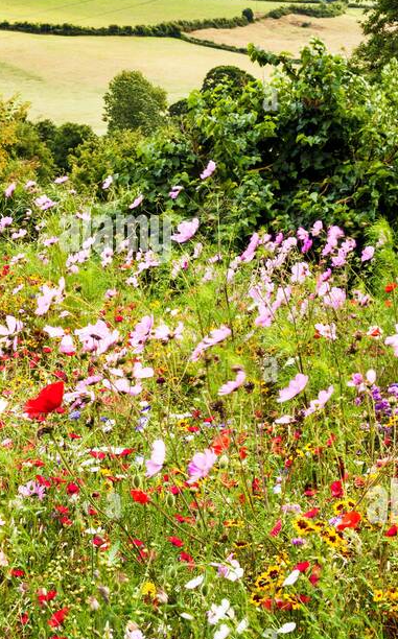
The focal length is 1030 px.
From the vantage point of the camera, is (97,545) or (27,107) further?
(27,107)

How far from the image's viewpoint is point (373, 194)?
30.9ft

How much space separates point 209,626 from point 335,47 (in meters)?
50.1

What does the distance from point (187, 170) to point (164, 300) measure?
2.59 meters

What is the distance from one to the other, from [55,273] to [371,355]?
3215 millimetres

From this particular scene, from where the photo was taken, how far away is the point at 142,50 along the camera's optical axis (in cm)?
6168

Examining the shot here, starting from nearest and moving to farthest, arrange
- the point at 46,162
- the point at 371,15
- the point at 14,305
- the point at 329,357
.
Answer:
the point at 329,357, the point at 14,305, the point at 371,15, the point at 46,162

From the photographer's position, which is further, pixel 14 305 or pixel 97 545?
pixel 14 305

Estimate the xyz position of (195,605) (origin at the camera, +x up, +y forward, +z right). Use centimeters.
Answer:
(-89, 326, -1)

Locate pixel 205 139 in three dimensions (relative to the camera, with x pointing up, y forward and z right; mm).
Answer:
(1736, 9851, 58)

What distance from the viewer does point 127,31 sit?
217 ft

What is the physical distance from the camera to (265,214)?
30.5ft

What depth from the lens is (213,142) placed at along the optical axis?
9.80m

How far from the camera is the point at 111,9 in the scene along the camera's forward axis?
7053 cm

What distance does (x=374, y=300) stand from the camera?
691 centimetres

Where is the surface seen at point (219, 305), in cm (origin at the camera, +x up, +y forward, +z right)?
(10, 678, 13)

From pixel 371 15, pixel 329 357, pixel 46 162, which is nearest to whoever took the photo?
pixel 329 357

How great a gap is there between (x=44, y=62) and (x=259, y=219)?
51265 millimetres

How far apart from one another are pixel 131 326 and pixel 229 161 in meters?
3.75

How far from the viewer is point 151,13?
6978 centimetres

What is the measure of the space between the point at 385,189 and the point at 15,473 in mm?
6246

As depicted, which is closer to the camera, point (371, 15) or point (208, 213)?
point (208, 213)

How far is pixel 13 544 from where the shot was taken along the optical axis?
3.52 meters
